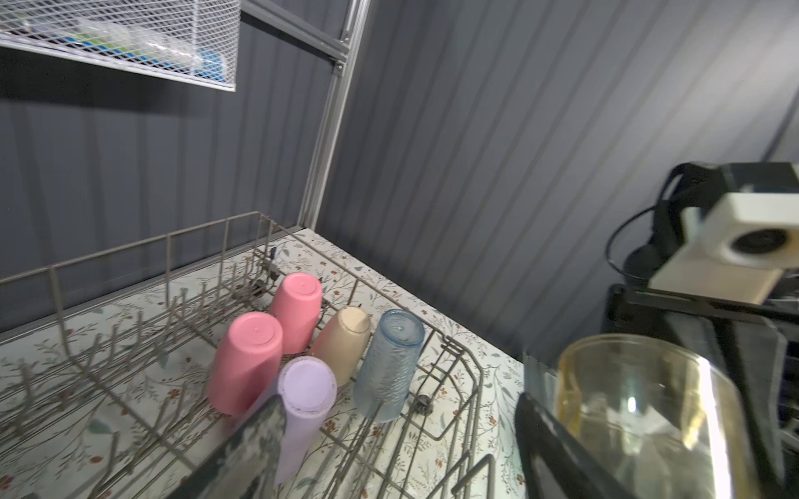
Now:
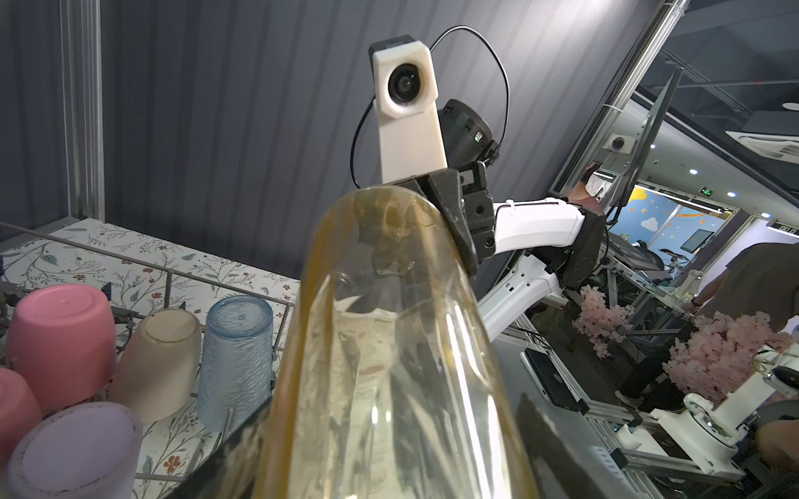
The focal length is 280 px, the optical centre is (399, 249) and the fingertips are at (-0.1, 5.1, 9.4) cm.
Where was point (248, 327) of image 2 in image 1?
[404, 338]
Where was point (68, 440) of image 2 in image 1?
[303, 377]
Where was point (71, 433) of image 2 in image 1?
[304, 374]
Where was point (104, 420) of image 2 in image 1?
[319, 372]
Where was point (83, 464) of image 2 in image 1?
[309, 397]
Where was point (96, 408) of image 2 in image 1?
[316, 363]
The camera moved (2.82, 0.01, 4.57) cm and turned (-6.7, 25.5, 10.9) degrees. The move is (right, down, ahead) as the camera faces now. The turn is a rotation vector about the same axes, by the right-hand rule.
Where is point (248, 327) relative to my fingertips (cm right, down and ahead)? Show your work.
Same point in image 1: (404, 338)
Lens distortion: small
With the camera's turn undone = (404, 338) rotated by (6.7, -25.5, -10.9) degrees = (290, 318)
Shift in x = 290 − 248 = 42 px
Pixels from centre = 290 − 399 = -109 px
Depth = (focal length × move right − pixels from centre × move ahead) / shift = (280 × 2.82 − (-109) × 4.57) / 42 = (789.6 − (-498.13)) / 42 = 1287.73 / 42 = 30.7 cm
Right of the camera ≈ -16.6 cm
Down from the camera ≈ 8.0 cm
Offset = (right, down, depth) − fingertips = (-16.6, 8.0, 30.7) − (-0.1, 5.1, 9.4) = (-16.5, 2.9, 21.3) cm
Is that point where the fingertips would close? no
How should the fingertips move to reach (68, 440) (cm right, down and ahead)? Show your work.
Same point in image 1: (303, 377)
Lens distortion: small
With the camera's turn undone = (303, 377) rotated by (6.7, -25.5, -10.9) degrees = (171, 401)
Shift in x = 171 − 68 = 103 px
Pixels from centre = 171 − 399 = -228 px
Depth = (focal length × move right − pixels from centre × move ahead) / shift = (280 × 2.82 − (-228) × 4.57) / 103 = (789.6 − (-1041.96)) / 103 = 1831.56 / 103 = 17.8 cm
Right of the camera ≈ -21.1 cm
Down from the camera ≈ 11.3 cm
Offset = (right, down, depth) − fingertips = (-21.1, 11.3, 17.8) − (-0.1, 5.1, 9.4) = (-21.0, 6.2, 8.4) cm
Is that point where the fingertips would close? no
